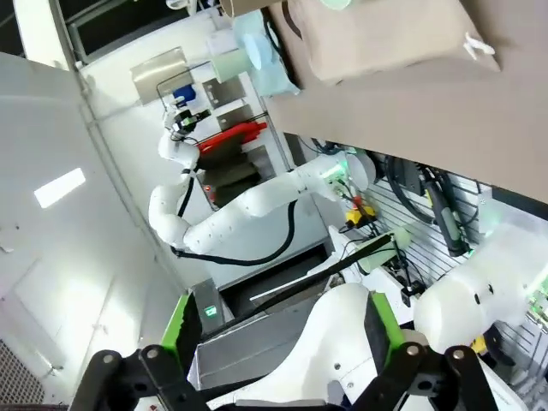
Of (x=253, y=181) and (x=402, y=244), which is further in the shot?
(x=253, y=181)

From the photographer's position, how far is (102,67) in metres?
3.521

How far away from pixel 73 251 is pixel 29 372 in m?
1.339

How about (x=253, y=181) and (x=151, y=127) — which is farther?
(x=253, y=181)

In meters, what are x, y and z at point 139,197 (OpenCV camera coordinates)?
(-2.078, -0.220, 4.450)

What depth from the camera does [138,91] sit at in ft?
12.557

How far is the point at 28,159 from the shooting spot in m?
1.981

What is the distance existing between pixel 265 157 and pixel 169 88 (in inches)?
69.87

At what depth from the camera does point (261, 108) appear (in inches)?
177.95

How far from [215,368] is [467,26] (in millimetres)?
4130

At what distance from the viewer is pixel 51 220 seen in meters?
2.141

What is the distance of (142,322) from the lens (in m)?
3.184

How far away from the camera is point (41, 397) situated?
1168 mm

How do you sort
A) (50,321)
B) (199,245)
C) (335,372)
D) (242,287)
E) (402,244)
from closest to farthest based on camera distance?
(335,372)
(402,244)
(199,245)
(50,321)
(242,287)

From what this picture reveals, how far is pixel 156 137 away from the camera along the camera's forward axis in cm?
417.4

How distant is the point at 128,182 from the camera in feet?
14.113

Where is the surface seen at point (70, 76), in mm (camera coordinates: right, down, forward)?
(-2726, -1795, 3216)

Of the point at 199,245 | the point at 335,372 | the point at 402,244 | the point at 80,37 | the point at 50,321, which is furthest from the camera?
the point at 80,37

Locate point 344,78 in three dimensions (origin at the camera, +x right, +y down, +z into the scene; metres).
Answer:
(0.120, -0.233, 0.501)

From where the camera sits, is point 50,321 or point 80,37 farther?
point 80,37

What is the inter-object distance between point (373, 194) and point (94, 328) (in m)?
2.418

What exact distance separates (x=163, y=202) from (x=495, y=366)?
4.042 feet

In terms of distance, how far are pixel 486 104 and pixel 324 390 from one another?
0.424 metres
